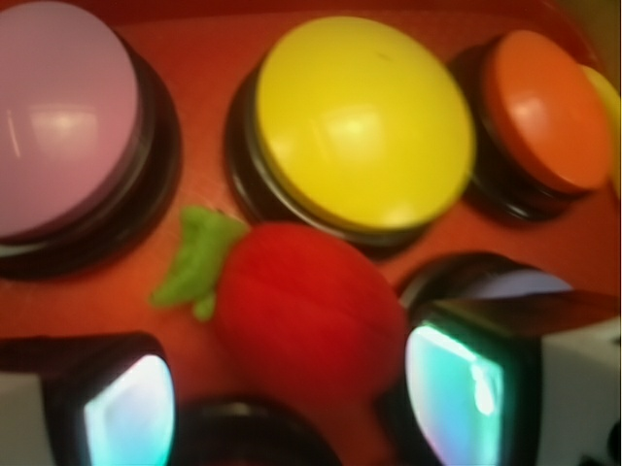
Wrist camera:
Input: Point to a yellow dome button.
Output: 362,120
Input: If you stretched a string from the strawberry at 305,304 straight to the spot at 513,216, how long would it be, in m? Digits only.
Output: 0.113
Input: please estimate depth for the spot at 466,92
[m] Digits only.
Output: 0.120
